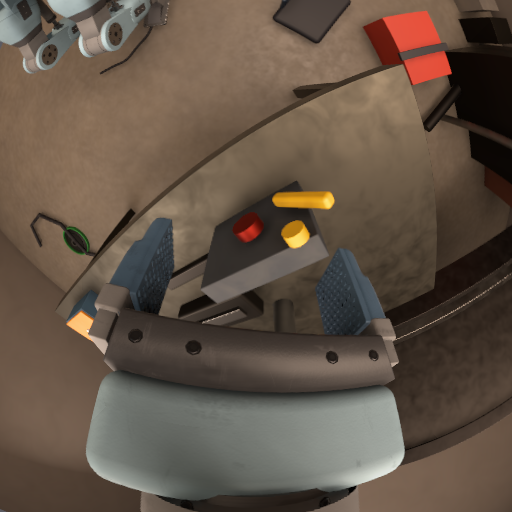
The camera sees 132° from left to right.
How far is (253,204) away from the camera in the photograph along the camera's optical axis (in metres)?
0.393

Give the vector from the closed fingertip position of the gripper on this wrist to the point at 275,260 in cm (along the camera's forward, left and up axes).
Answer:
(13.9, -2.6, -0.4)

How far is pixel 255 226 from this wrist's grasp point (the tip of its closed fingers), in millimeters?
176

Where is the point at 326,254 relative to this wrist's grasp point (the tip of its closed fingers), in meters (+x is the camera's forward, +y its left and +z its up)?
(0.133, -0.089, 0.003)

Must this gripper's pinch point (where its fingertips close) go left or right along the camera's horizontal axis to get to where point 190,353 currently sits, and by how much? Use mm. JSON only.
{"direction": "left", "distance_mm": 16}

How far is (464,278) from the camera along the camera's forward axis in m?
0.630

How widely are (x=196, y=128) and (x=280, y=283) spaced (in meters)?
0.959

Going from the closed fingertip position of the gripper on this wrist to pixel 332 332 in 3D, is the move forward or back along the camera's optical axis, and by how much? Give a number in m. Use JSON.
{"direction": "back", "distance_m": 0.017}

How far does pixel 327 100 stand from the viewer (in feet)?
0.882

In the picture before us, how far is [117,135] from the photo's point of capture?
3.253 ft

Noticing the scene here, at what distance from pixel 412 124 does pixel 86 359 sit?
318.8 cm

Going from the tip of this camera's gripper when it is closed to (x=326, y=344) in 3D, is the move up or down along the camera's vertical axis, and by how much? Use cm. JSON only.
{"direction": "down", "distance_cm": 2.8}

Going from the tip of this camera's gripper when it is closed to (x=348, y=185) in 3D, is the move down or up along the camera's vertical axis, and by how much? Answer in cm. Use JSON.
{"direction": "up", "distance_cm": 12.9}

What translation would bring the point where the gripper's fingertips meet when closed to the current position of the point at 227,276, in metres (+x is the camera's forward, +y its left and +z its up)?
(0.160, 0.036, -0.026)

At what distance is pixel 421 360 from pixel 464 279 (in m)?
0.379

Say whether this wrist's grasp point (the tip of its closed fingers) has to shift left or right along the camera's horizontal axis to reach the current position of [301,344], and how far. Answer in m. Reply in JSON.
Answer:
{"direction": "right", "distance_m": 0.016}

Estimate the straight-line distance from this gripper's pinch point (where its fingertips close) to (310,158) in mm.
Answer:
277

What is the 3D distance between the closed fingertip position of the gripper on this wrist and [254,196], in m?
0.276

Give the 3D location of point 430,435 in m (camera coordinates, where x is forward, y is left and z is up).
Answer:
(0.436, -0.636, -0.654)

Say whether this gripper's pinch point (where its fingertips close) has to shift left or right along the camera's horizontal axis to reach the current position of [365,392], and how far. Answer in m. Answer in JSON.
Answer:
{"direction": "right", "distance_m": 0.037}
